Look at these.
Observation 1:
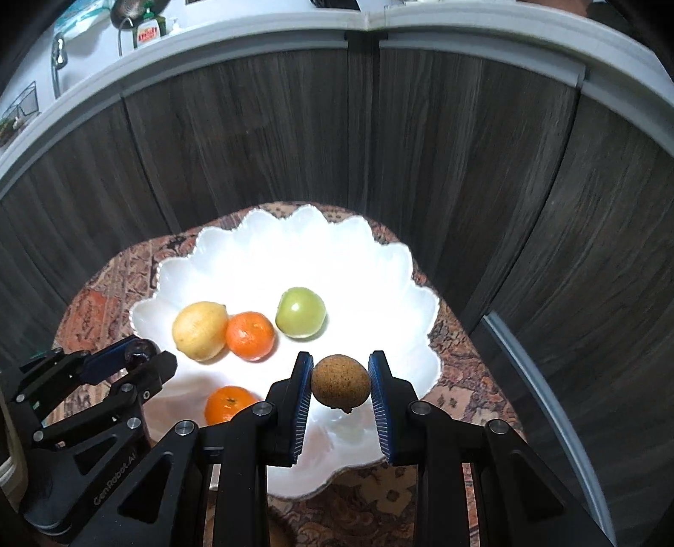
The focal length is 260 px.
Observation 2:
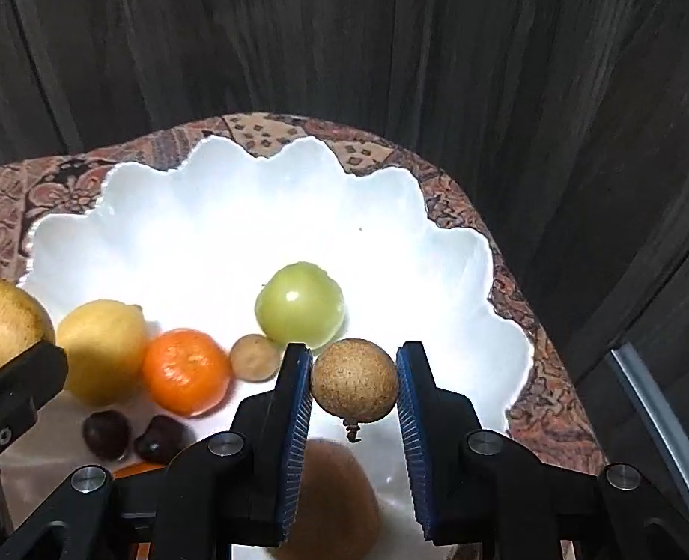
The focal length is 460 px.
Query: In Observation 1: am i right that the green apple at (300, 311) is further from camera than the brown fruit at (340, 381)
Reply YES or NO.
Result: YES
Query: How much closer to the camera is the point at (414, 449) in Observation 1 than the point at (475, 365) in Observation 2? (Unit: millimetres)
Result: 153 millimetres
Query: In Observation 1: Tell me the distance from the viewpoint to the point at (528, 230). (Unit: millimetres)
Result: About 233 millimetres
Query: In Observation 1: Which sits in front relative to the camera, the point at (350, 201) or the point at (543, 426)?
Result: The point at (543, 426)
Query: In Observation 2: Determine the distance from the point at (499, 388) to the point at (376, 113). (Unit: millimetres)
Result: About 452 millimetres
